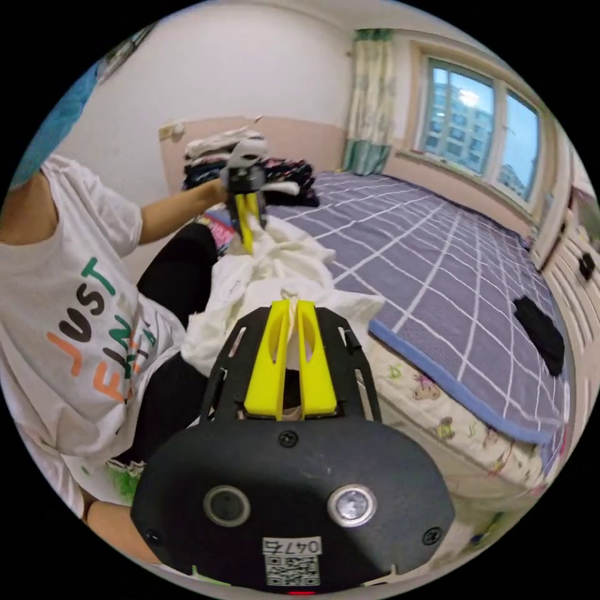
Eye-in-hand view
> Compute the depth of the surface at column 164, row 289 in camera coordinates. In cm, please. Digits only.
59.2
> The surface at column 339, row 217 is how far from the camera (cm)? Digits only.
109.5
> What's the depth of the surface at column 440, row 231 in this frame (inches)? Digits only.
44.3
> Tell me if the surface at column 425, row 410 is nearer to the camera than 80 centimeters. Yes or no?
Yes.
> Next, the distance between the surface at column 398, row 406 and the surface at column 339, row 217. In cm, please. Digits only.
110.6
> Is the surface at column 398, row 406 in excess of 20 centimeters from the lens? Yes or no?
Yes.
